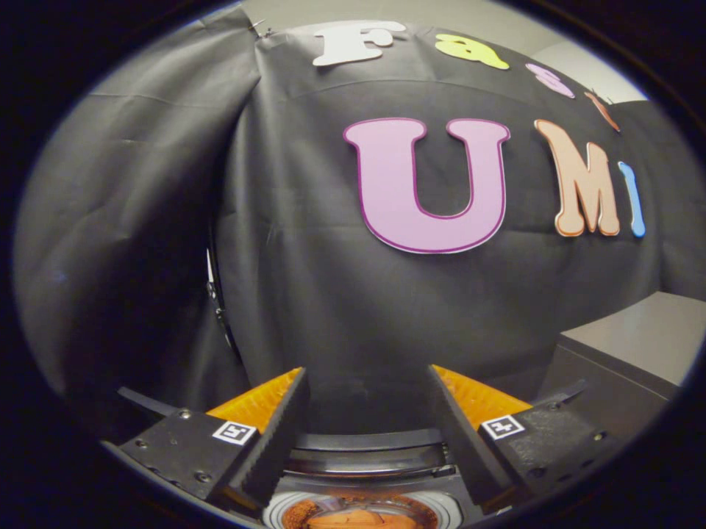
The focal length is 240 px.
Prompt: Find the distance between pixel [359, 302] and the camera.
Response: 12.0 inches

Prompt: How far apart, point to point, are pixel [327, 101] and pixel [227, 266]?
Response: 12.5 inches

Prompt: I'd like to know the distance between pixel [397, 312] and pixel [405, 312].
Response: 0.4 inches

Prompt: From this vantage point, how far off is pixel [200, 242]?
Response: 12.4 inches

